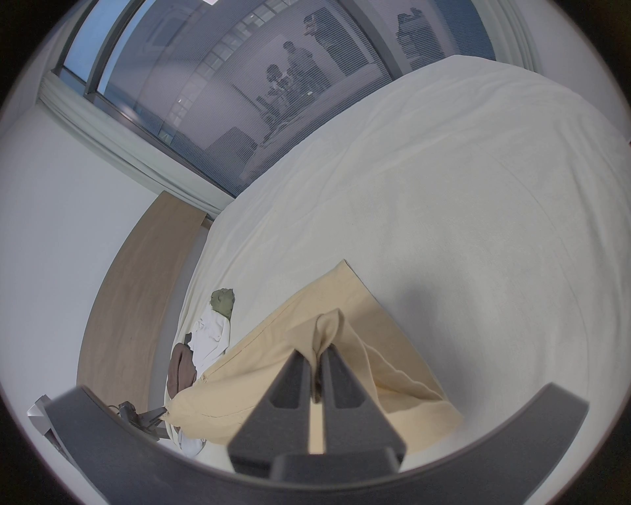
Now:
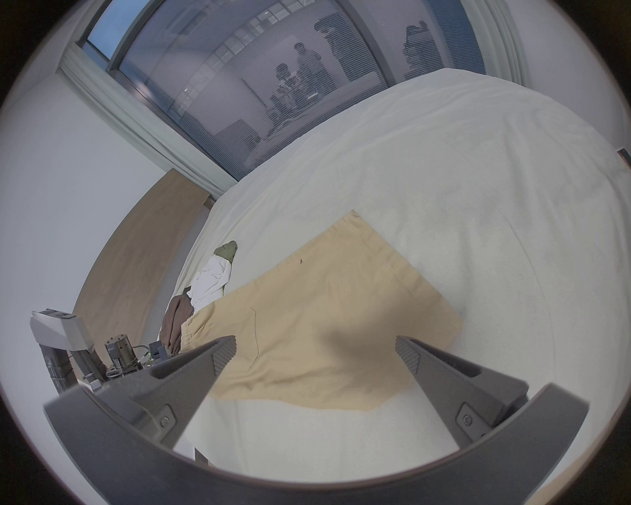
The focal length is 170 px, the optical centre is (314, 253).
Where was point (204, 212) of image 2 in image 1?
[202, 234]
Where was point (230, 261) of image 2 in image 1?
[228, 318]
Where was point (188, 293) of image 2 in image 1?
[189, 344]
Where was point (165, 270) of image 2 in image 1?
[167, 304]
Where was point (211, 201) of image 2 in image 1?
[208, 221]
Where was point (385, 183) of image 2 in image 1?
[432, 240]
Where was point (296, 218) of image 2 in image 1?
[301, 278]
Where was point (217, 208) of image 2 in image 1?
[212, 235]
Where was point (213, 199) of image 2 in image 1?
[210, 219]
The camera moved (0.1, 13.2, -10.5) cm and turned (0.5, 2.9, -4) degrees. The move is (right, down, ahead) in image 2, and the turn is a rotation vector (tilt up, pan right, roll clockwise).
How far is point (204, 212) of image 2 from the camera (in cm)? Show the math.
In image 1: (202, 234)
Lens distortion: too large to triangulate
Depth ≈ 113.4 cm
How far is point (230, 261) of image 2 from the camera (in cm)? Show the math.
In image 1: (228, 318)
Lens distortion: too large to triangulate
Depth ≈ 49.9 cm
